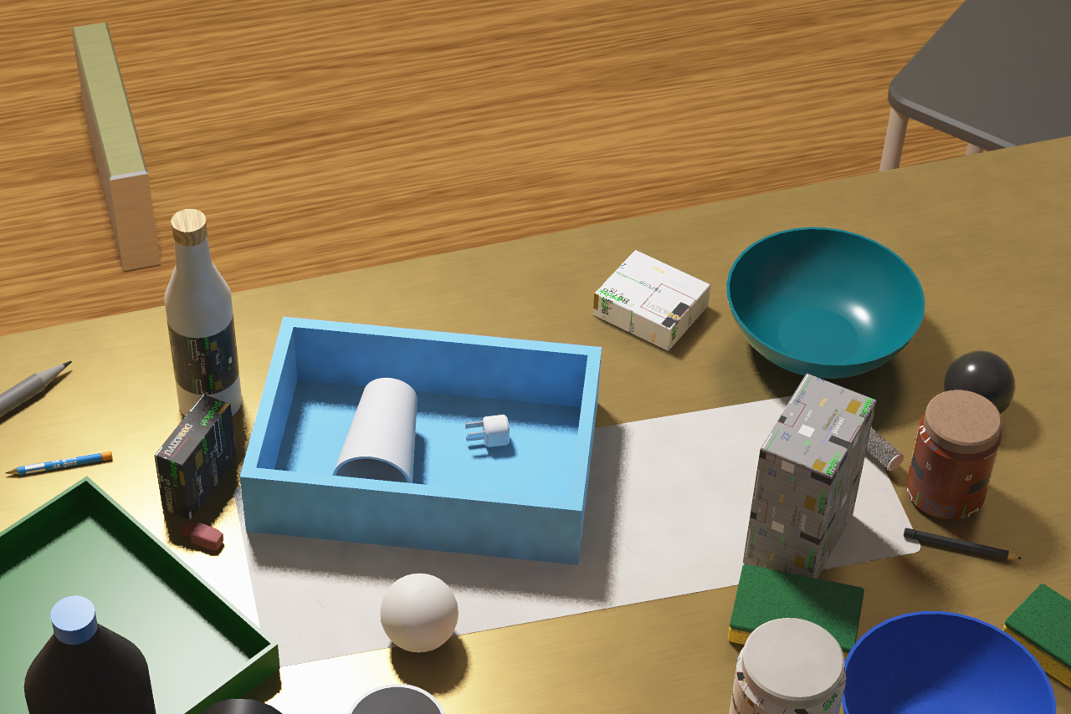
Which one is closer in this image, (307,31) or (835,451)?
(835,451)

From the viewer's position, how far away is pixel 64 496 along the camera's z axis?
190.7cm

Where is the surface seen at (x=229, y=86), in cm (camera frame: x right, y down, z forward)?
(-54.6, -48.3, 383.0)

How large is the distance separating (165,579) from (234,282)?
163.8 cm

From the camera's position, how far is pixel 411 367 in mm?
2025

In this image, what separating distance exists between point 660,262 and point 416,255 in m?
1.43

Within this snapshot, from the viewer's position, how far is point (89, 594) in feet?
6.13

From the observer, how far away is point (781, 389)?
2068 mm

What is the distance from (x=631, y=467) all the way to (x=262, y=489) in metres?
0.35

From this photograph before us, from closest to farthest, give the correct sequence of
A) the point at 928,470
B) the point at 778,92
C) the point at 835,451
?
the point at 835,451
the point at 928,470
the point at 778,92

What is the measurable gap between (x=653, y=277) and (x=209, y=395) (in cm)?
45.7

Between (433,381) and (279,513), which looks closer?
(279,513)

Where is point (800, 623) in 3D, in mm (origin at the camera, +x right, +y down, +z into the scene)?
(210, 211, 1699)

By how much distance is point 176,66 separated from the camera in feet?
12.68

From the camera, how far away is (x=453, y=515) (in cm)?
188.0

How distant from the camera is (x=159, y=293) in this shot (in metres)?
3.46

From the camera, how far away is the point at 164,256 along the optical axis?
11.547 ft
